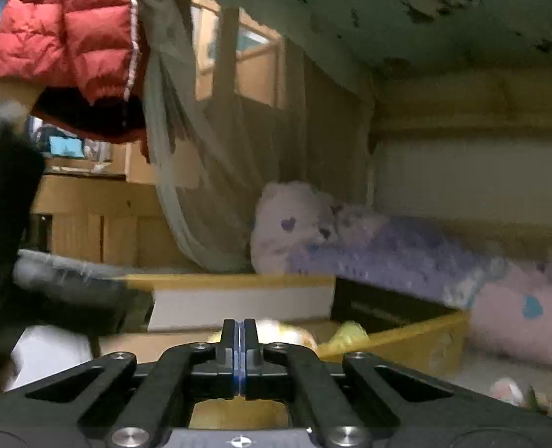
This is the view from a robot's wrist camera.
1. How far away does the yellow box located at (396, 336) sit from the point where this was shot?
About 38.8 cm
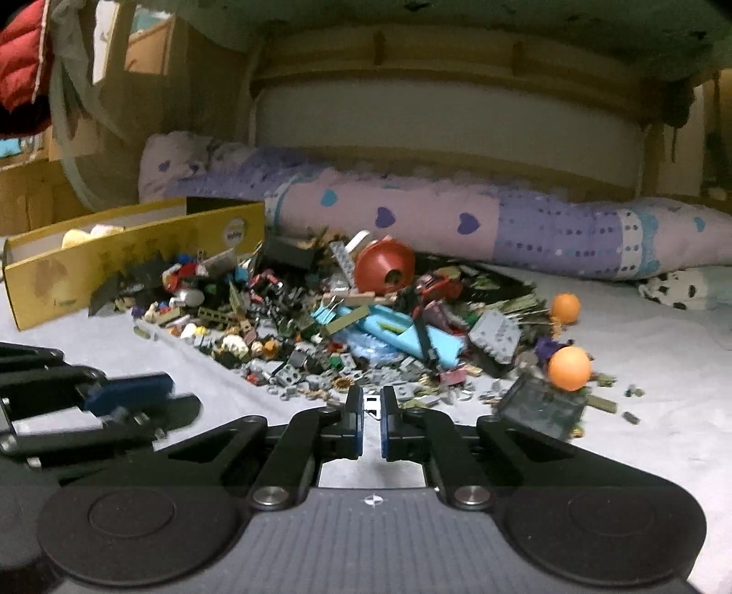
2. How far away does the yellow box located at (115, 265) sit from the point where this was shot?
About 39.8 cm
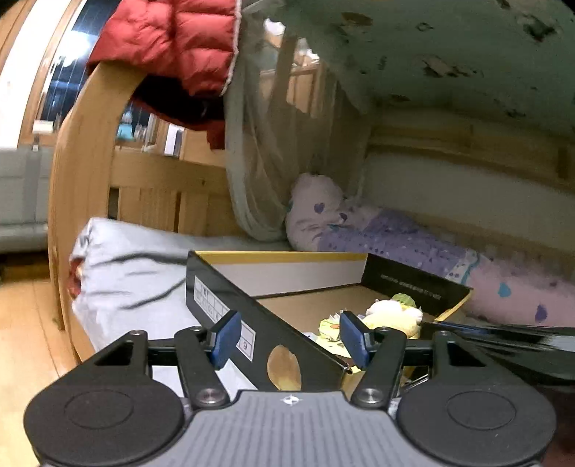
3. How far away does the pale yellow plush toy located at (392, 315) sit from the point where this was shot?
About 28.8 cm
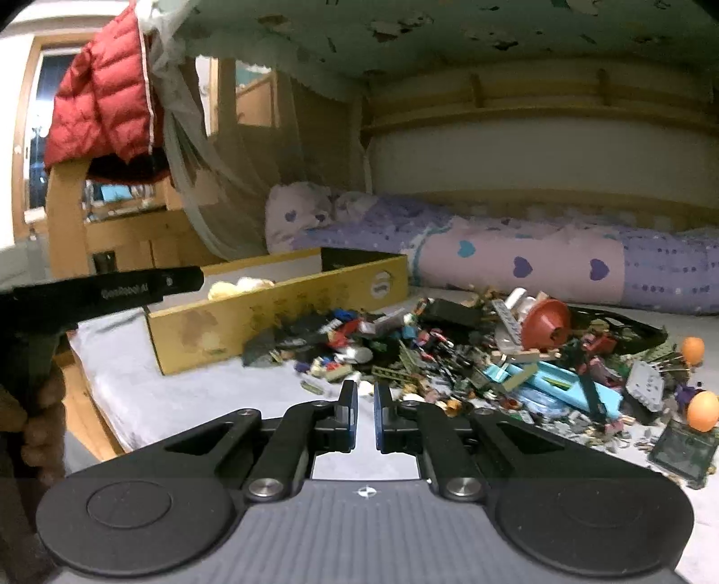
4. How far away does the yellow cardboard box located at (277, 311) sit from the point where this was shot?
About 52.0 cm
